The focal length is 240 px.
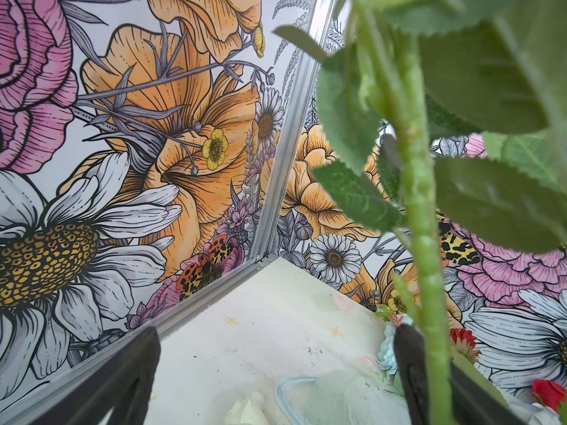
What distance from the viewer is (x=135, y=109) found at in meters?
0.265

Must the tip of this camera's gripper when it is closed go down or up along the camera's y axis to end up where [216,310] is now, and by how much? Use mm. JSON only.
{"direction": "down", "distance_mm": 112}

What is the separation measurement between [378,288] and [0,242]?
582 mm

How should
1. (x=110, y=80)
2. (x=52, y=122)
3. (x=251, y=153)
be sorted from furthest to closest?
1. (x=251, y=153)
2. (x=110, y=80)
3. (x=52, y=122)

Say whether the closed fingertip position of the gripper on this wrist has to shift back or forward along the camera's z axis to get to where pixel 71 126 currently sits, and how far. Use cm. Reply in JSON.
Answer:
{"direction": "forward", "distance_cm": 12.6}

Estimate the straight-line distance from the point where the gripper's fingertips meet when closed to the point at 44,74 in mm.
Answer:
272

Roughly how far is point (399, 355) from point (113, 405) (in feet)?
0.325

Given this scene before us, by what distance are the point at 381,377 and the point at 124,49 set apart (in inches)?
21.06

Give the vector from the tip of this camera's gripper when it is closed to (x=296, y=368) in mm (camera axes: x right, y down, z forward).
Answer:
(21, 171, 268)

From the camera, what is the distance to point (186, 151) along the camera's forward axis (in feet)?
1.132

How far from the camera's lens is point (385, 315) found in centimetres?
46.7

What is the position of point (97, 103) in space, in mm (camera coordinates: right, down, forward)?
(-186, -102, 233)

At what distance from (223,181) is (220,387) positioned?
29.7 centimetres

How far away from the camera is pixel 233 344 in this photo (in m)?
0.371

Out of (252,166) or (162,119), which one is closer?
(162,119)

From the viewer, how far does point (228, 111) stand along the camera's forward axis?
386 millimetres

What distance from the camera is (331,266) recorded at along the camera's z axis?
0.576 metres

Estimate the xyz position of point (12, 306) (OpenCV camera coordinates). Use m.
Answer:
(-0.274, 0.089, 0.238)

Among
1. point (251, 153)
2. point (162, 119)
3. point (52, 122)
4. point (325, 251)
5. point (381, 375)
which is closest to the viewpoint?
point (52, 122)

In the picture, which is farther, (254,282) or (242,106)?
(254,282)

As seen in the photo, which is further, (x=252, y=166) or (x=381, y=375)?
(x=252, y=166)

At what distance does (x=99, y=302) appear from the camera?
12.58 inches

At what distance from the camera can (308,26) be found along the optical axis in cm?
46.8

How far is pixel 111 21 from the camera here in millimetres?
217

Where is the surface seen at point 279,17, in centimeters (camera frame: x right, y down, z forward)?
(-0.7, -31.7, 40.4)

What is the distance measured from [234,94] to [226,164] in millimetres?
112

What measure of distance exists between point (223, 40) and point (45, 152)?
9.68 inches
